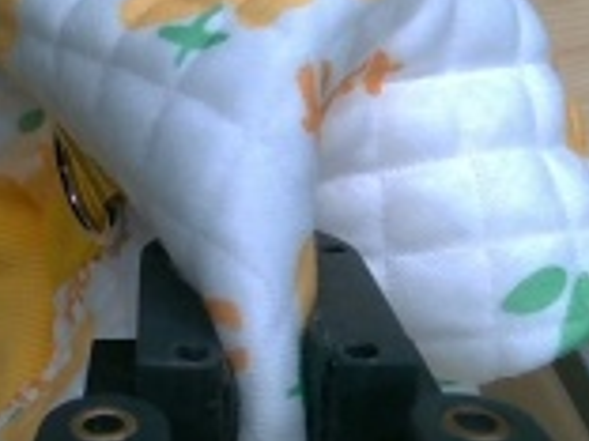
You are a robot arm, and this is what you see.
camera-to-spot at pixel (84, 88) distance: 0.103 m
the spot at pixel (307, 303) depth: 0.089 m
nearer the camera, the spot at pixel (530, 62) or the spot at pixel (315, 318): The spot at pixel (315, 318)
camera-to-spot at pixel (568, 246) distance: 0.111 m
the cloth at (266, 81) camera depth: 0.091 m
